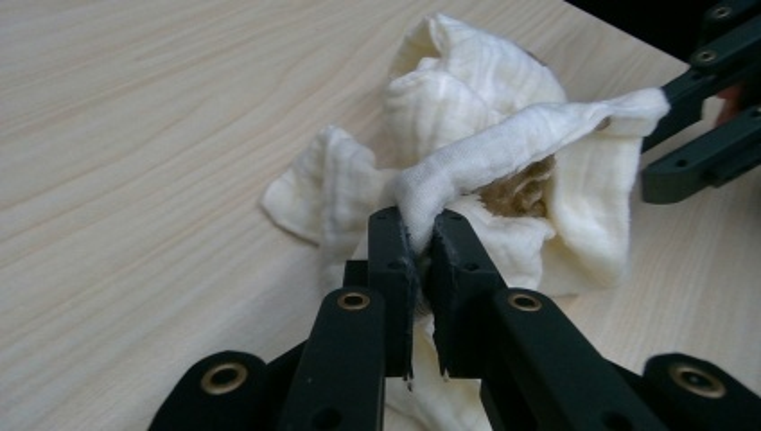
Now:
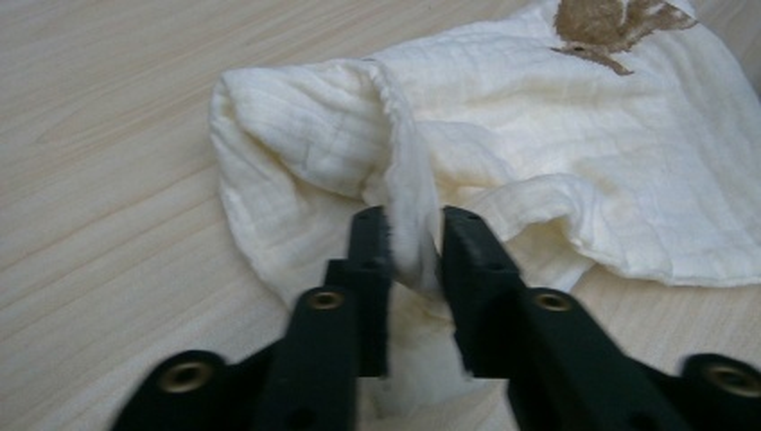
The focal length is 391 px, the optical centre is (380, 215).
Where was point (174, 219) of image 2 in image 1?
[53, 221]
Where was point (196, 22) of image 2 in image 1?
[83, 39]
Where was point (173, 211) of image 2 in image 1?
[52, 213]
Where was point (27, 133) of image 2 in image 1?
out of view
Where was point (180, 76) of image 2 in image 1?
[64, 88]
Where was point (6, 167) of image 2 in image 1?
out of view
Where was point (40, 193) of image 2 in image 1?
out of view
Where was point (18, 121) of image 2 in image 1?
out of view
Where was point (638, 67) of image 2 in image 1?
hidden
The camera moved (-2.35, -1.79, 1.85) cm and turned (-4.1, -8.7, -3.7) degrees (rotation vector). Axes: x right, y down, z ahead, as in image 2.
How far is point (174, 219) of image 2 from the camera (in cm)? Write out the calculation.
Match in image 1: (53, 221)
Lens distortion: small
With the camera's turn undone = (53, 221) rotated by (4.1, 8.7, 3.7) degrees = (143, 177)
Shift in y = 177 - 219 = -42 px
Pixels from centre = 177 - 215 = -38 px
Depth = (focal length * move down - pixels from centre * move ahead) / shift = (391 * (-1.79) - (-38) * 1.85) / (-42) = (-699.89 - (-70.3)) / (-42) = -629.59 / (-42) = 15.0 cm
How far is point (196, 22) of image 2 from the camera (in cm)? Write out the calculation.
Match in image 1: (83, 39)
Lens distortion: small
With the camera's turn undone = (83, 39) rotated by (4.1, 8.7, 3.7) degrees = (171, 7)
Shift in x = 171 - 196 = -25 px
Pixels from centre = 171 - 380 = -209 px
Depth = (focal length * move right - pixels from centre * move ahead) / shift = (391 * (-2.35) - (-209) * 1.85) / (-25) = (-918.85 - (-386.65)) / (-25) = -532.2 / (-25) = 21.3 cm
